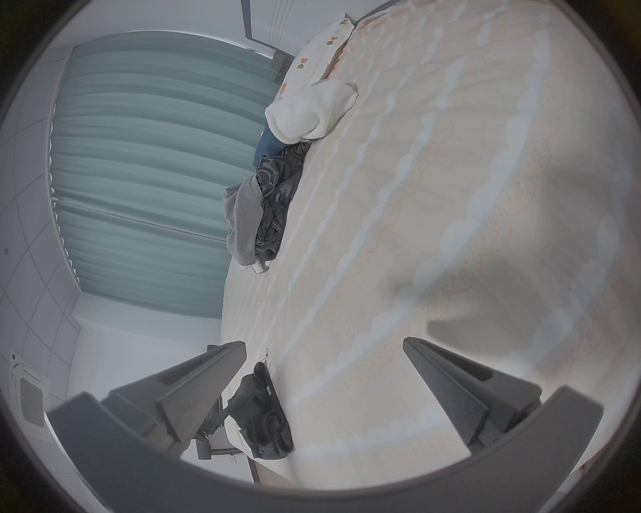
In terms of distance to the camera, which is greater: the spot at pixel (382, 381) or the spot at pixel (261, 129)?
the spot at pixel (261, 129)
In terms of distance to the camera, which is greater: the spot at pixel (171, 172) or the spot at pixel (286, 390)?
the spot at pixel (171, 172)
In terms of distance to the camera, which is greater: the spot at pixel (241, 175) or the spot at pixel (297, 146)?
the spot at pixel (241, 175)
